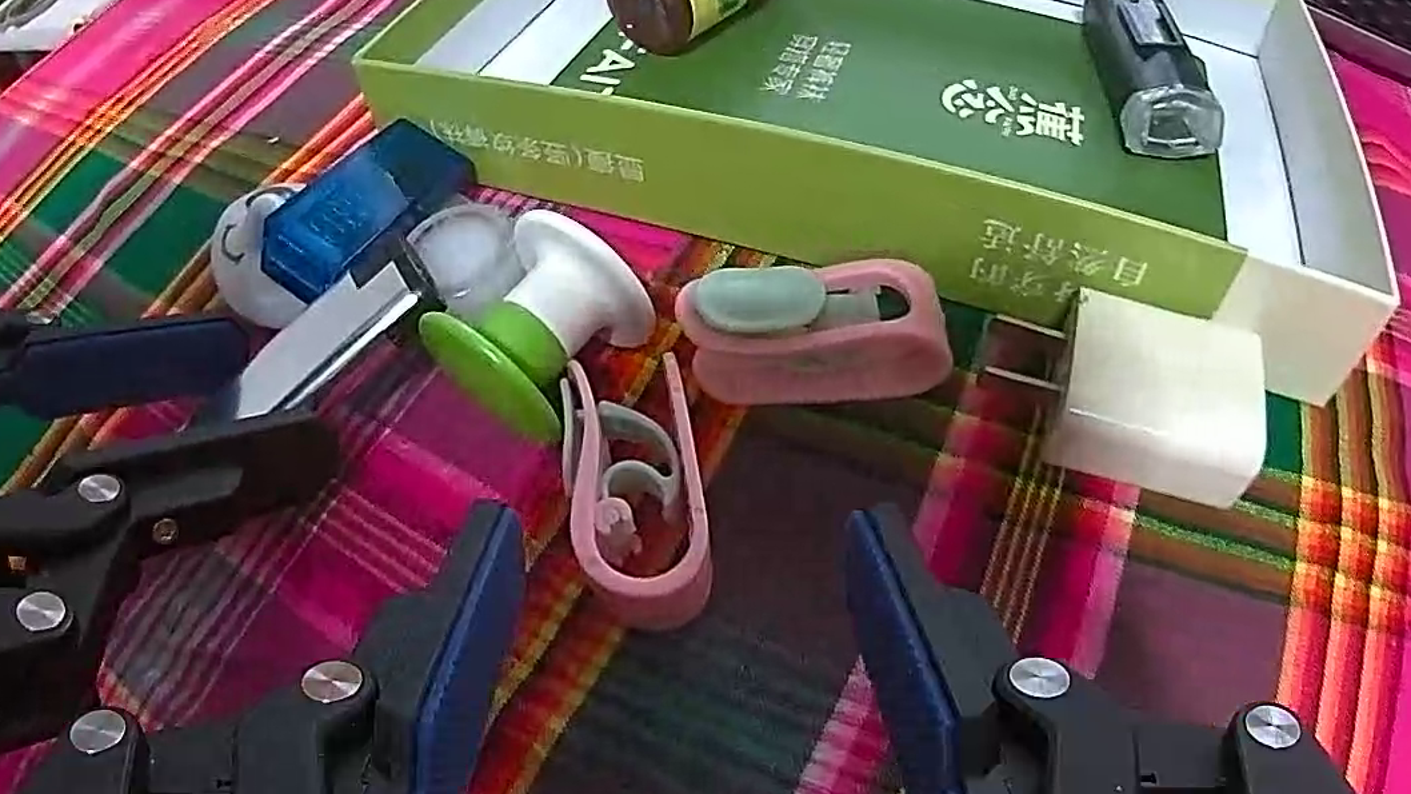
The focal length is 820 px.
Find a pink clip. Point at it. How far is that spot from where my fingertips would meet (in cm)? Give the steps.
Where the fingertips would meet: at (683, 541), depth ≈ 12.9 cm
Pink clip: at (603, 525), depth ≈ 12.4 cm
Forward = object depth − fingertip depth = 12.4 − 12.9 = -0.5 cm
Right of the fingertips ≈ -1.2 cm
Down from the fingertips ≈ -0.4 cm
Distance = √(forward² + right² + down²) = √((-0.5)² + (-1.2)² + (-0.4)²) = 1.4 cm
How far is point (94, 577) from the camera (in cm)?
8.7
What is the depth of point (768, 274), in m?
0.145
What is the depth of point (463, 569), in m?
0.098
